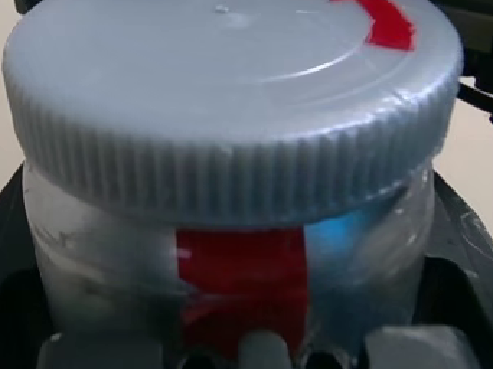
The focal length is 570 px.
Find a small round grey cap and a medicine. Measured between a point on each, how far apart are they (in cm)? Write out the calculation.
Small round grey cap: at (231, 90), depth ~ 6.3 cm
Medicine: at (231, 118), depth ~ 5.9 cm
Difference across the image ~ 0.3 cm
Depth difference = 6.3 - 5.9 = 0.4 cm
Straight-line distance = sqrt(difference across the image**2 + depth difference**2) = sqrt(0.3**2 + 0.4**2) = 0.5 cm
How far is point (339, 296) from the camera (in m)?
0.070
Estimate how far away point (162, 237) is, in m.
0.066
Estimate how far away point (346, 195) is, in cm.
6.3
